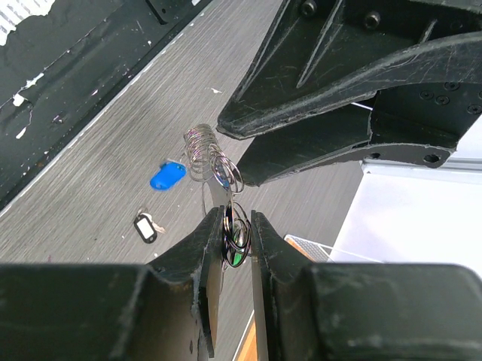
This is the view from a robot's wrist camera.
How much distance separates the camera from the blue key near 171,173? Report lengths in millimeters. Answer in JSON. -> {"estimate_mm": 435}
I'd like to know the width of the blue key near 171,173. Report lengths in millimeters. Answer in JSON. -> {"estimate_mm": 31}
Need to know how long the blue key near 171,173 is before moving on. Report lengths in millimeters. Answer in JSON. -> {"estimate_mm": 52}
